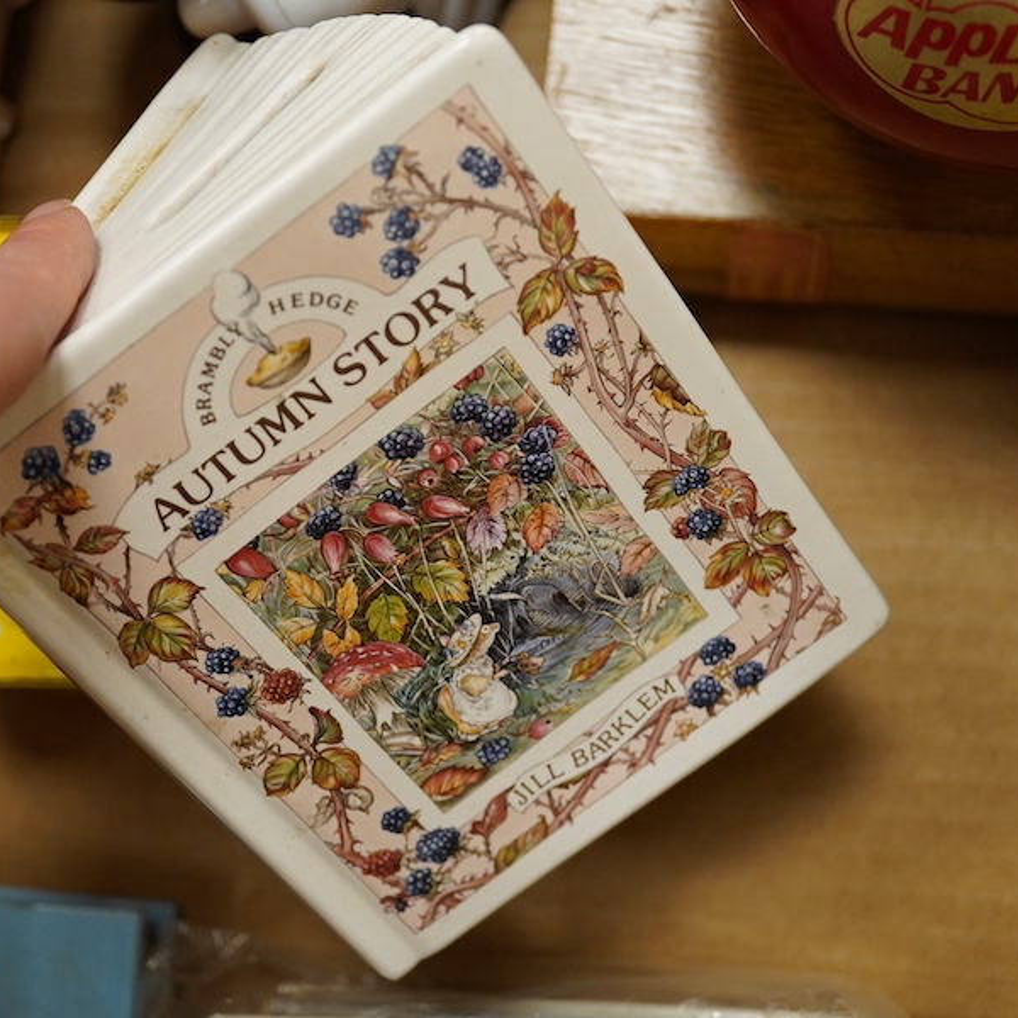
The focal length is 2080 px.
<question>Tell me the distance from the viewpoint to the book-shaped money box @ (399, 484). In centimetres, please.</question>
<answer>38.5 cm</answer>
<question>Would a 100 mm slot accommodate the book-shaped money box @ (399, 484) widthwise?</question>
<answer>no</answer>
